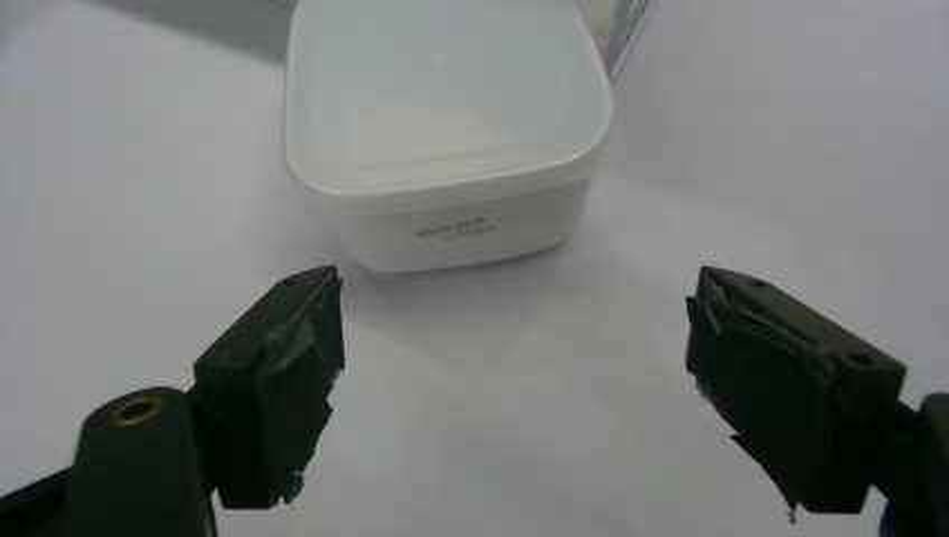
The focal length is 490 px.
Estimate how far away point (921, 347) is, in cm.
17.9
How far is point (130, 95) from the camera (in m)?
0.276
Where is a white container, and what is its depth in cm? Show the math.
Pixel: (448, 124)
Endpoints: (285, 136), (605, 136)
Apparent span = 605 - 285 = 320 px
Real span ≈ 10.5 cm
Depth = focal length * real span / apparent span = 490 * 10.5 / 320 = 16.1 cm
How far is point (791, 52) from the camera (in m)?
0.255
